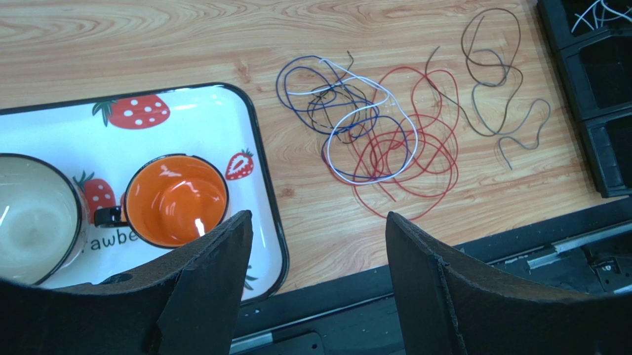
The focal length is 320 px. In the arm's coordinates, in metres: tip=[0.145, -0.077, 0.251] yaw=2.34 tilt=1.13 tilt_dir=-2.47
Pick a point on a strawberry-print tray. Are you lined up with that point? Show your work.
Strawberry-print tray: pixel (97, 137)
Where the gripper would land if lowered straight down: (280, 244)
Offset right in the picture ≈ -0.214 m
Offset up in the picture ≈ 0.118 m
Picture right, in the arm's axes = (cos(yaw), sin(yaw)) = (cos(2.34), sin(2.34)) = (-0.696, 0.718)
Picture up, in the arm's axes = (-sin(yaw), cos(yaw)) = (-0.718, -0.696)
Move = offset right · picture right + offset up · picture up = -0.214 · (-0.696, 0.718) + 0.118 · (-0.718, -0.696) = (0.064, -0.236) m
Goal = tip + move = (0.145, -0.077) + (0.064, -0.236) = (0.209, -0.313) m
Distance to move = √(0.064² + (-0.236)²) = 0.245 m
Lined up (within 0.02 m)? 0.245 ≥ 0.02, so no
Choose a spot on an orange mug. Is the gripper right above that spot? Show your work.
Orange mug: pixel (174, 207)
Where the gripper would land if lowered straight down: (280, 244)
Offset right in the picture ≈ -0.119 m
Offset up in the picture ≈ 0.038 m
Picture right, in the arm's axes = (cos(yaw), sin(yaw)) = (cos(2.34), sin(2.34)) = (-0.696, 0.718)
Picture up, in the arm's axes = (-sin(yaw), cos(yaw)) = (-0.718, -0.696)
Move = offset right · picture right + offset up · picture up = -0.119 · (-0.696, 0.718) + 0.038 · (-0.718, -0.696) = (0.056, -0.112) m
Goal = tip + move = (0.145, -0.077) + (0.056, -0.112) = (0.201, -0.189) m
Distance to move = √(0.056² + (-0.112)²) = 0.125 m
Lined up (within 0.02 m)? 0.125 ≥ 0.02, so no
